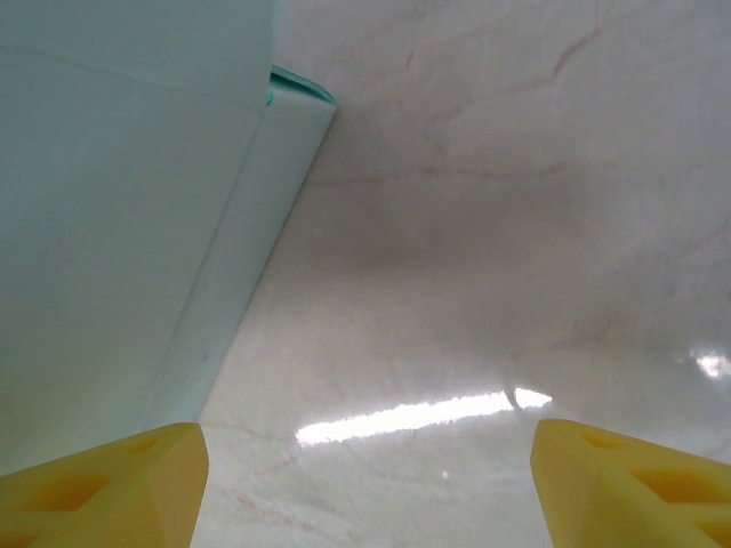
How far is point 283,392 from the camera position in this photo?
0.472 feet

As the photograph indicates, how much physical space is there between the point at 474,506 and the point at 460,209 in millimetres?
87

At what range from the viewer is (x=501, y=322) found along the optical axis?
0.117 m

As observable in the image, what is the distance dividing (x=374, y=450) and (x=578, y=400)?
61 millimetres

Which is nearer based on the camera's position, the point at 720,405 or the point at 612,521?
the point at 612,521

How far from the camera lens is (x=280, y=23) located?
119 mm

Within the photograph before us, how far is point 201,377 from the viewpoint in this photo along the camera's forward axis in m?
0.144

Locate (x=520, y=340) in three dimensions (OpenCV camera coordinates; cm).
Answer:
(4.2, 1.7, 11.7)

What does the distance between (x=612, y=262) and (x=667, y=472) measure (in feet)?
0.168

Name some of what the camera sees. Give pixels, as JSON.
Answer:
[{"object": "box wall", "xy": [126, 228]}]

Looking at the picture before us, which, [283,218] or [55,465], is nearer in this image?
[55,465]

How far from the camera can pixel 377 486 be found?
140 millimetres

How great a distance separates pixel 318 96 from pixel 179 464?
9.3cm

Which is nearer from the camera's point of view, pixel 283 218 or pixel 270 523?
pixel 283 218

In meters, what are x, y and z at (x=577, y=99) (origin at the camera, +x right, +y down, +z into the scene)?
(0.050, -0.040, 0.102)

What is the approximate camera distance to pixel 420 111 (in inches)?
4.44

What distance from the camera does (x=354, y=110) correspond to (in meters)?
0.118

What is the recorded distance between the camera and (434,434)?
13.0 cm
